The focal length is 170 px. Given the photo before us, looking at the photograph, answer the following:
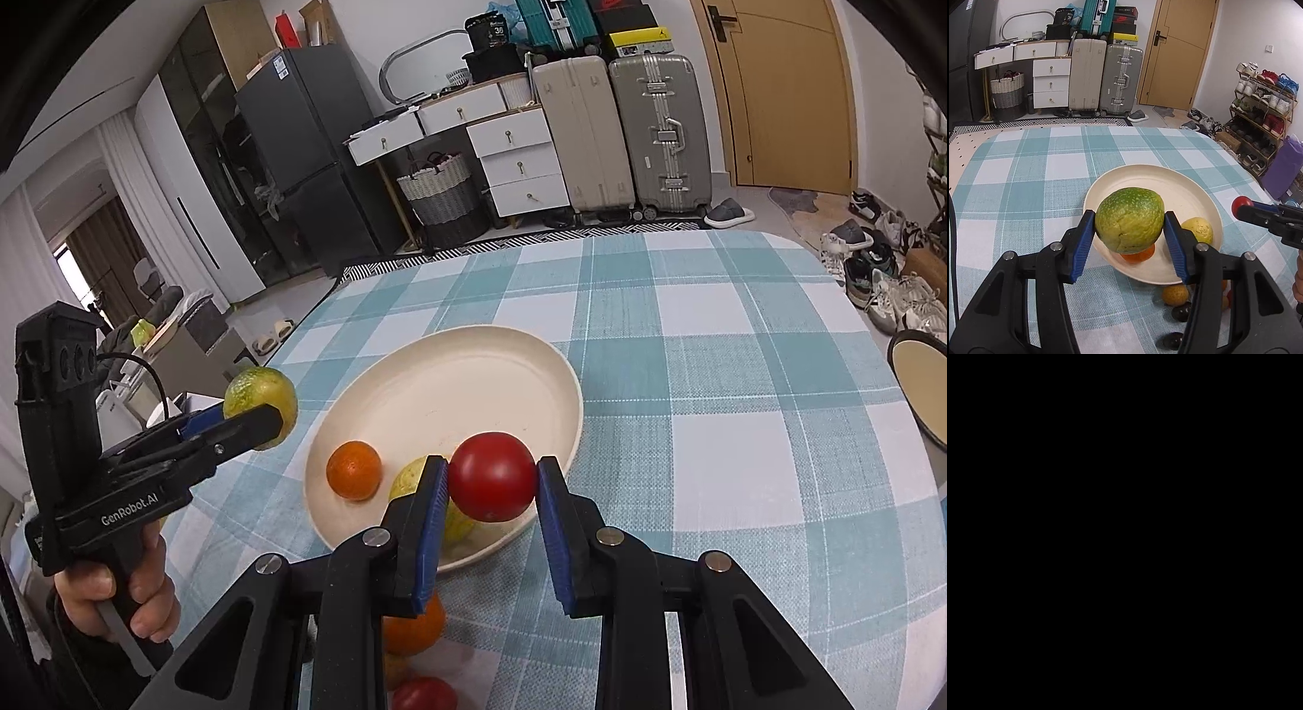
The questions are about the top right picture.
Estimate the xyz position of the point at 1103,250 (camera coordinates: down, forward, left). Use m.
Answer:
(0.084, 0.176, 0.025)

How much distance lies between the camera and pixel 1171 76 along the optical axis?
1.952 m

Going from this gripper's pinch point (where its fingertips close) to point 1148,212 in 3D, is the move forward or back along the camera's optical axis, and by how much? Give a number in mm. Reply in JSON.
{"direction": "back", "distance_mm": 25}

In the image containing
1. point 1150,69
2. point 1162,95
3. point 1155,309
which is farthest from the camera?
point 1162,95

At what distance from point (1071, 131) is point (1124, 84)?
1.277 m

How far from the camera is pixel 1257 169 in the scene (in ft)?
4.081

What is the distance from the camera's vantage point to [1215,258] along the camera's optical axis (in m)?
0.068

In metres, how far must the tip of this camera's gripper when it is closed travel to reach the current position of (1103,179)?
0.126

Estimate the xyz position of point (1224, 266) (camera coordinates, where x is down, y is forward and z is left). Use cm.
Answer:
(4.6, 6.5, -4.9)

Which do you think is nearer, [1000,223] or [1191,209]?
[1000,223]

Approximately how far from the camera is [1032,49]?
0.943m

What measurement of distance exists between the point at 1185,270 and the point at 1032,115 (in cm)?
177.2

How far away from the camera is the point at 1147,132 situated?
0.453 meters

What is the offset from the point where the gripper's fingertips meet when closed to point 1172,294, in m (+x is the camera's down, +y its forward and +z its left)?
(0.093, 0.006, -0.046)

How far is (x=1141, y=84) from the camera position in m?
1.958

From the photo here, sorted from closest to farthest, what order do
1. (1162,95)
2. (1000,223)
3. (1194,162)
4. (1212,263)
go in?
1. (1212,263)
2. (1000,223)
3. (1194,162)
4. (1162,95)

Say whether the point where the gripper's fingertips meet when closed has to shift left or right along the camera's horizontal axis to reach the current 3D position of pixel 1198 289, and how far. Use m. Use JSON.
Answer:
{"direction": "right", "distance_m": 0.028}

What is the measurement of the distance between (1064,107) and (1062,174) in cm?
147.7

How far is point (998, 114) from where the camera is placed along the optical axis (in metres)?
1.226

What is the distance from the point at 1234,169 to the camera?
392mm

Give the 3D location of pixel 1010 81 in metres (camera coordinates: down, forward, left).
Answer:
(-0.822, 1.039, 1.023)

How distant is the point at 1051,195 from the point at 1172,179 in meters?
0.204

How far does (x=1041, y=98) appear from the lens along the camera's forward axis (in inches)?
51.59

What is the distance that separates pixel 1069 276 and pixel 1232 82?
2.391m

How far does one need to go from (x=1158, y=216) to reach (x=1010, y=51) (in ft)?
5.459

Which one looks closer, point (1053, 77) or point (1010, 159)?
point (1010, 159)

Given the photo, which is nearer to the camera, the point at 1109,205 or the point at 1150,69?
the point at 1109,205
